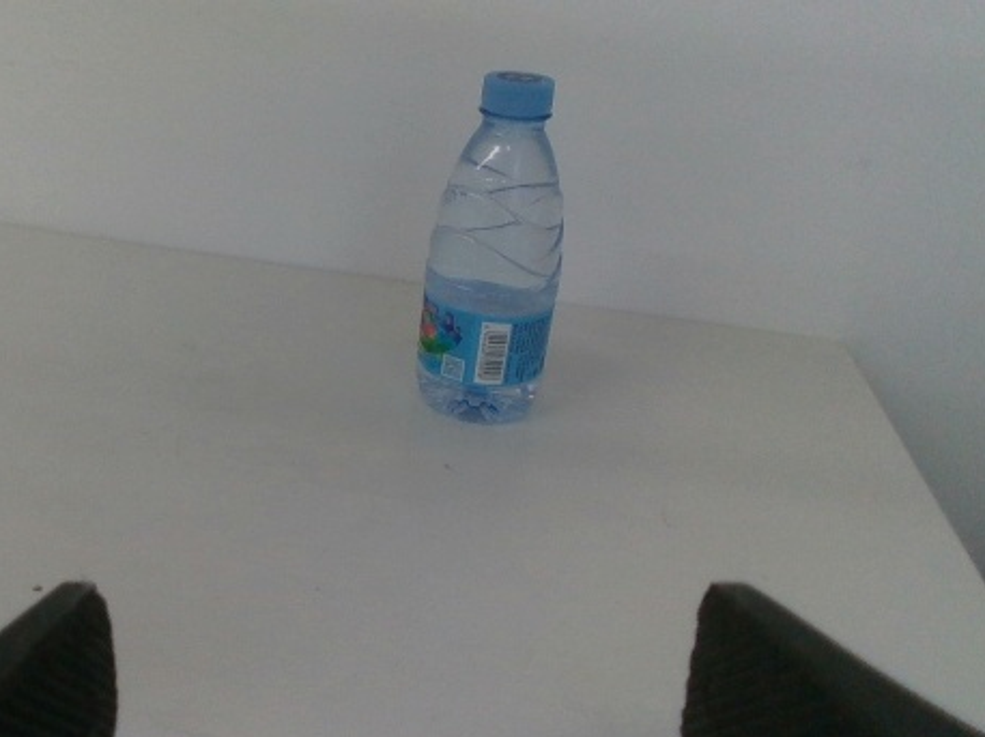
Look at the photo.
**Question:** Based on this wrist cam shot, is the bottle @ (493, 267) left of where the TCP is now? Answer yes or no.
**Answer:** no

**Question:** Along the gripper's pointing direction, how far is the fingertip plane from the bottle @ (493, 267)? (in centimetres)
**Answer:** 34.5 cm

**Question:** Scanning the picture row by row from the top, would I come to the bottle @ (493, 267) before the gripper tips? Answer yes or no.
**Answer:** yes

